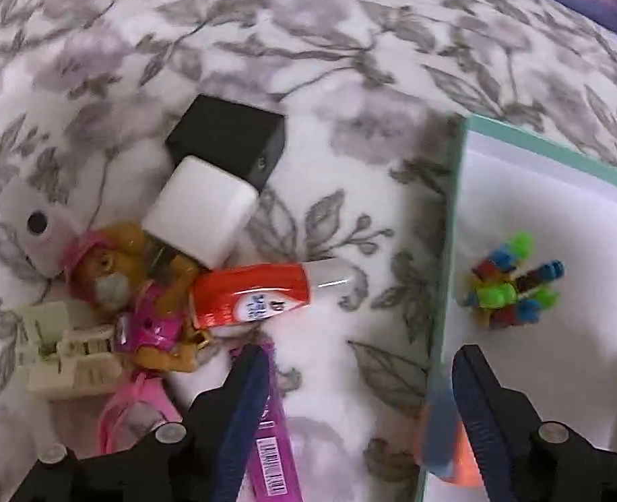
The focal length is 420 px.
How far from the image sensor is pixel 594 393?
187 mm

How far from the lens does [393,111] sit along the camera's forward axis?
0.235m

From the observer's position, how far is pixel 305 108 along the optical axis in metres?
0.232

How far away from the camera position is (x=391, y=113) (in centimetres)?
23.5

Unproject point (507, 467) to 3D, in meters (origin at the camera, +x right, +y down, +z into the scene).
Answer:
(0.037, 0.042, 0.065)

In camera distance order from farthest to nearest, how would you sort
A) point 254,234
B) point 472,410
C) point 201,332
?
point 254,234, point 201,332, point 472,410

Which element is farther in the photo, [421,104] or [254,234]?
[421,104]

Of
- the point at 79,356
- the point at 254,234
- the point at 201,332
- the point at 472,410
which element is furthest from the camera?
the point at 254,234

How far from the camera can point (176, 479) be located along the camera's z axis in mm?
69

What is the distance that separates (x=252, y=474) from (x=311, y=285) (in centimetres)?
8.8

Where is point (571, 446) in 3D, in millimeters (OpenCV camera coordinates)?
(51, 39, 63)

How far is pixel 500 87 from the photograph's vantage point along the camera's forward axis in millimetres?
259

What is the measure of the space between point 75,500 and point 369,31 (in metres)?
0.297

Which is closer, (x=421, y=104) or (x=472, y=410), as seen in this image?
(x=472, y=410)

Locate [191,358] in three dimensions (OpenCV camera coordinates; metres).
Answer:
(-0.049, 0.044, 0.164)

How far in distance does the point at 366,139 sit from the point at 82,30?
0.215 meters

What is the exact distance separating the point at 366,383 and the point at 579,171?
0.189m

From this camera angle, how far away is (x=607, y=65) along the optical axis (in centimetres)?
29.5

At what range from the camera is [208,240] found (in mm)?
177

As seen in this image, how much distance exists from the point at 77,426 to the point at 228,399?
129mm

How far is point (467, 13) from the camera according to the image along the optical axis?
285 mm

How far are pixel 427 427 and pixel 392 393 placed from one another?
1.38 inches

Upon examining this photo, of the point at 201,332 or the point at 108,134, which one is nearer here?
the point at 201,332
